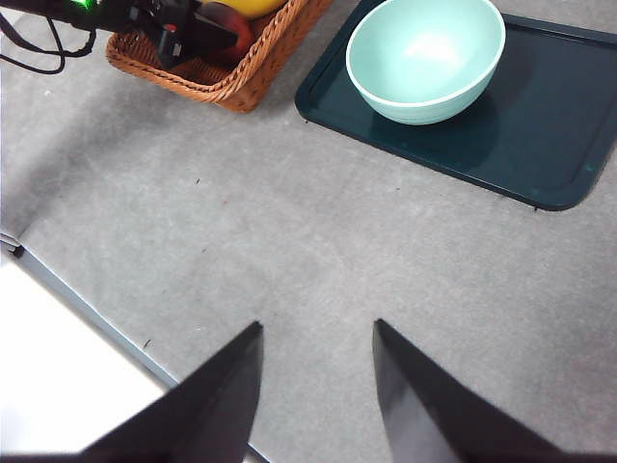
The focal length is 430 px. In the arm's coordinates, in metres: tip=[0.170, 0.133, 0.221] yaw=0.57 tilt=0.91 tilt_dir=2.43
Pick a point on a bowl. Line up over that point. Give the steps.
Bowl: at (422, 58)
Spot straight below the gripper: (417, 409)
Gap right in the image ≈ 0.037 m
Gap up in the image ≈ 0.292 m
Image right, in the arm's axes = (cos(yaw), sin(yaw)) = (cos(0.57), sin(0.57)) = (0.842, 0.540)
Image up, in the arm's axes = (-sin(yaw), cos(yaw)) = (-0.540, 0.842)
Move = gap right * image right + gap up * image up = 0.037 * (0.842, 0.540) + 0.292 * (-0.540, 0.842) = (-0.127, 0.266) m
New position = tip + move = (0.170, 0.133) + (-0.127, 0.266) = (0.043, 0.399) m
Distance to move = sqrt((-0.127)^2 + 0.266^2) = 0.295 m
Lined up to begin with (within 0.02 m)? 0.295 >= 0.02, so no
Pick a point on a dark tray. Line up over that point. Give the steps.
Dark tray: at (534, 140)
Spot straight below the gripper: (417, 409)
Gap right in the image ≈ 0.109 m
Gap up in the image ≈ 0.191 m
Image right, in the arm's axes = (cos(yaw), sin(yaw)) = (cos(0.57), sin(0.57)) = (0.842, 0.540)
Image up, in the arm's axes = (-sin(yaw), cos(yaw)) = (-0.540, 0.842)
Move = gap right * image right + gap up * image up = 0.109 * (0.842, 0.540) + 0.191 * (-0.540, 0.842) = (-0.011, 0.220) m
New position = tip + move = (0.170, 0.133) + (-0.011, 0.220) = (0.159, 0.353) m
Distance to move = sqrt((-0.011)^2 + 0.220^2) = 0.220 m
Lined up to begin with (within 0.02 m)? 0.220 >= 0.02, so no
